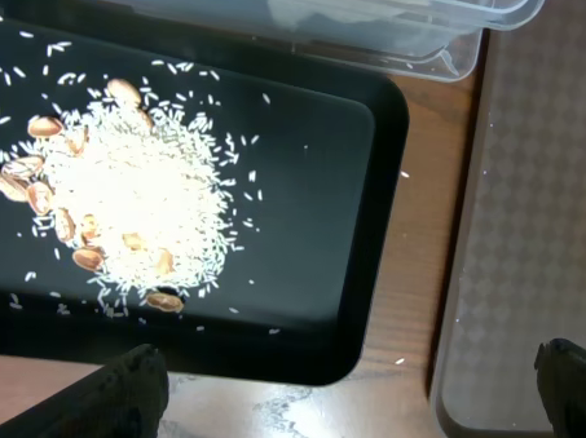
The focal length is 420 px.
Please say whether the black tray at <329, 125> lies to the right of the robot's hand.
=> no
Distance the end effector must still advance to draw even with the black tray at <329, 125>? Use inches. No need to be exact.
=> 8 inches
